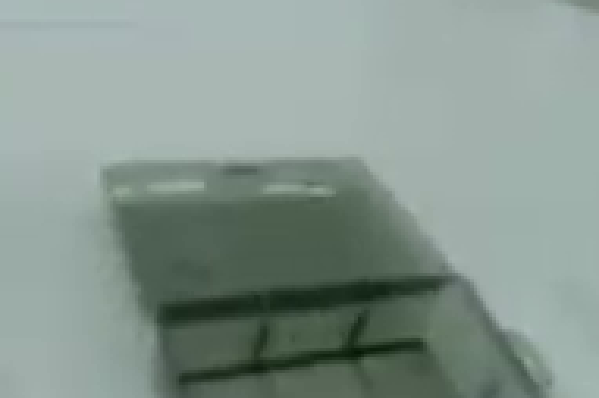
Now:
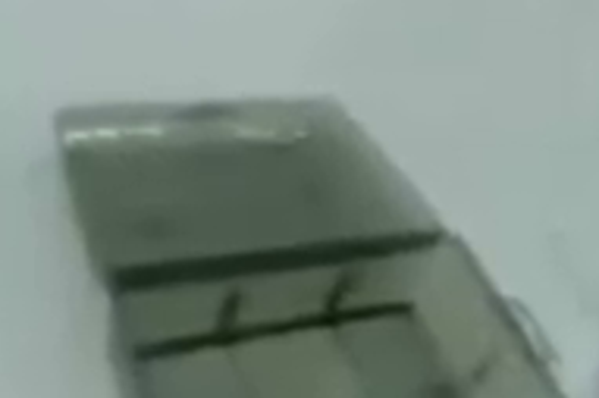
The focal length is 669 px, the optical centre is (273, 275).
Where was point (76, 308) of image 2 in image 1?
[122, 340]
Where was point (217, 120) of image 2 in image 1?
[252, 178]
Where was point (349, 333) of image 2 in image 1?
[368, 365]
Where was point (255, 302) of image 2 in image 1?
[283, 336]
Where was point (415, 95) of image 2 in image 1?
[434, 151]
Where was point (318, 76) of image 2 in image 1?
[343, 136]
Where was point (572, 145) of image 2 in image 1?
[583, 194]
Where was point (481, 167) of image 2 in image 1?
[494, 217]
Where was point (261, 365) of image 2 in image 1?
[288, 391]
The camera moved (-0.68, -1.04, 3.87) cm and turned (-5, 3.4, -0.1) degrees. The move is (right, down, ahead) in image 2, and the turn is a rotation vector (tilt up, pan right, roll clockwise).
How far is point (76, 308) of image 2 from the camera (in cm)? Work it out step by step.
Match in image 1: (122, 340)
Lens distortion: small
Corrected for the turn = (122, 340) rotated by (5, -3.4, 0.1) degrees = (80, 282)
Parallax in y = 282 − 308 = -26 px
Pixels from centre = 282 − 275 = 7 px
Depth = (focal length × move down − pixels from centre × move ahead) / parallax = (669 × (-1.04) − 7 × 3.87) / (-26) = (-695.76 − 27.09) / (-26) = -722.85 / (-26) = 27.8 cm
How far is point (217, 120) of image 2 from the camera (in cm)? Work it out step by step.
Match in image 1: (252, 178)
Lens distortion: small
Corrected for the turn = (252, 178) rotated by (5, -3.4, 0.1) degrees = (212, 117)
Parallax in x = 212 − 217 = -5 px, too small to triangulate
Depth ≈ 35.0 cm
